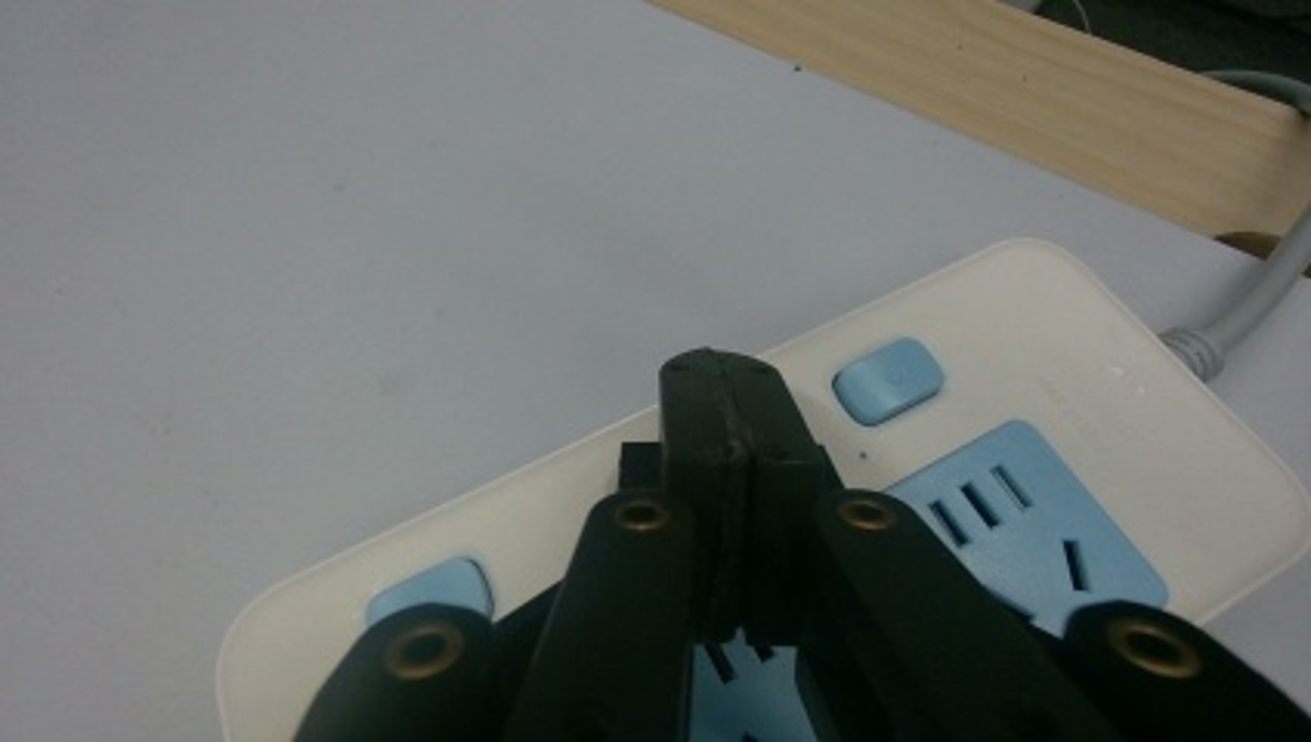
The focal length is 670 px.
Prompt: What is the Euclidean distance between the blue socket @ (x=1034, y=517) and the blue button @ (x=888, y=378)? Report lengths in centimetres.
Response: Roughly 3.1 centimeters

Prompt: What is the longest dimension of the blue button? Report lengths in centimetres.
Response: Roughly 1.8 centimeters

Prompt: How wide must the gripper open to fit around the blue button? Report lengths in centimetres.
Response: Roughly 1.1 centimeters

